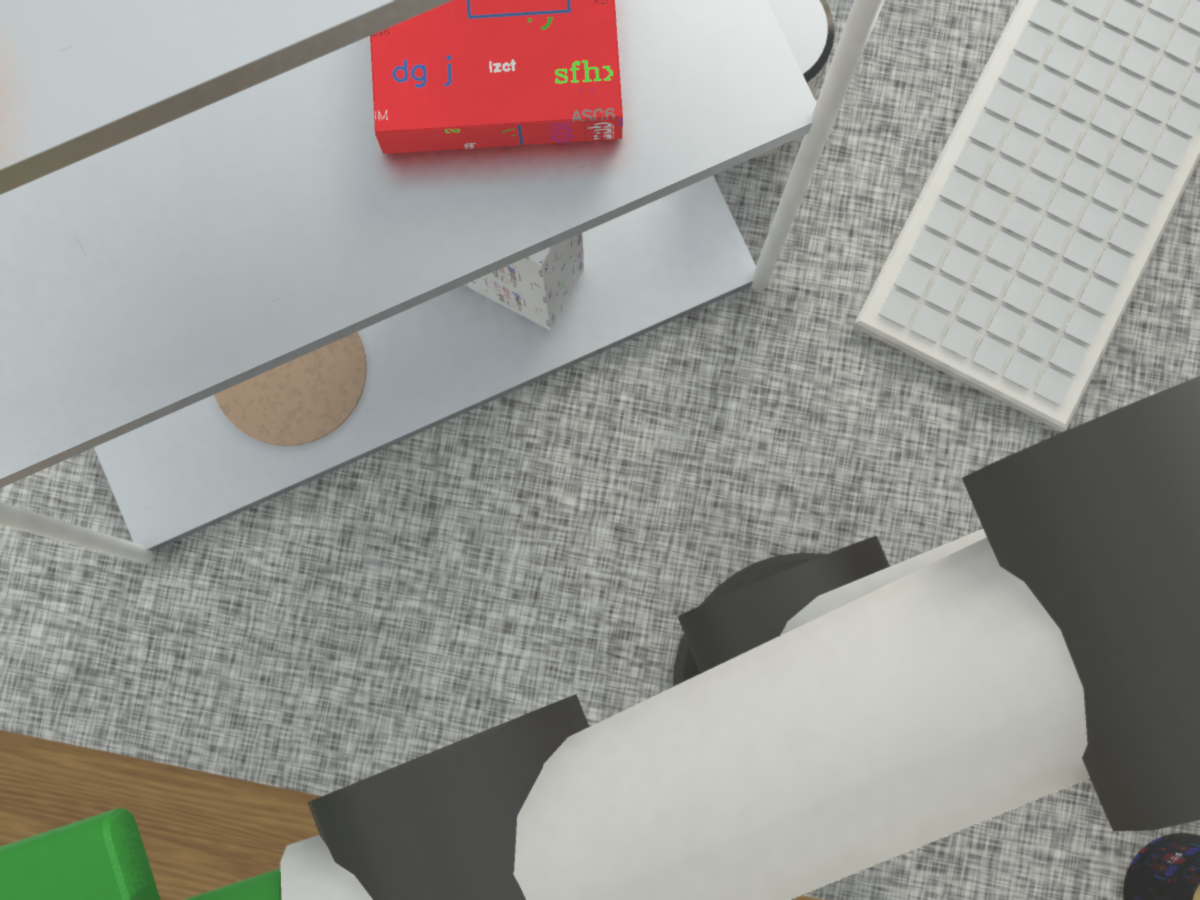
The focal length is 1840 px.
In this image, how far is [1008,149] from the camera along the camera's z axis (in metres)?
1.027

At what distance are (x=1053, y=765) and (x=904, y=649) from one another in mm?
57

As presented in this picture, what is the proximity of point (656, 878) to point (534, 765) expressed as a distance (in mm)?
63

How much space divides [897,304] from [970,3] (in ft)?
0.613

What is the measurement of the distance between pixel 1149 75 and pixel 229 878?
1080mm

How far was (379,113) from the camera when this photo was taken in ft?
2.315

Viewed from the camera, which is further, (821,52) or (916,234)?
(916,234)

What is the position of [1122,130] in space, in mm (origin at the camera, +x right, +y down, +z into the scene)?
(293, -179, 1031)

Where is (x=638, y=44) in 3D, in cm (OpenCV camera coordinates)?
(1.5, -16.3, 73.8)

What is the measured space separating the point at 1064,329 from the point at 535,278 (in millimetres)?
313

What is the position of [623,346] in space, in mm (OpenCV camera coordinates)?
(13, -58, 1030)

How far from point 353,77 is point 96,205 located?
0.114 meters

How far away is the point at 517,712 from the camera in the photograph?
1.004 meters

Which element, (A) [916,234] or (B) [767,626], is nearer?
(B) [767,626]

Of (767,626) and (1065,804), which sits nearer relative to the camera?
(767,626)

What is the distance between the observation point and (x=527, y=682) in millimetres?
1006

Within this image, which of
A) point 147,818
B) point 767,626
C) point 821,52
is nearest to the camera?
point 767,626

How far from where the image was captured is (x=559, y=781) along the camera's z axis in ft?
2.085

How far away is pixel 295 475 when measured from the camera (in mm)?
1006

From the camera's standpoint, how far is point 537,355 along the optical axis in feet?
3.328

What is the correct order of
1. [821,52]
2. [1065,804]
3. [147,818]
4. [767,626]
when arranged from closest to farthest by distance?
1. [767,626]
2. [821,52]
3. [1065,804]
4. [147,818]

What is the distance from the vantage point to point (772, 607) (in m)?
0.862

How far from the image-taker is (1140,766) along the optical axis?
1.749 feet
